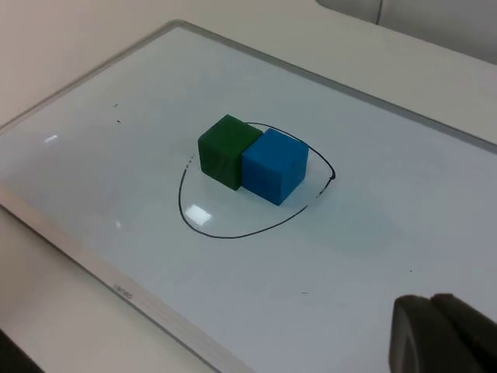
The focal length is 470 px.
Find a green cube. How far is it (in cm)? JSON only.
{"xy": [223, 144], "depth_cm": 48.0}
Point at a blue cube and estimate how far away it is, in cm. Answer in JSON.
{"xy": [275, 161], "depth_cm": 46.4}
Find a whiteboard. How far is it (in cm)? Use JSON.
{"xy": [293, 297], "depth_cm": 42.3}
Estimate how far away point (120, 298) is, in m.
0.424
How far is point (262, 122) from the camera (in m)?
0.585
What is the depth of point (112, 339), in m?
0.399
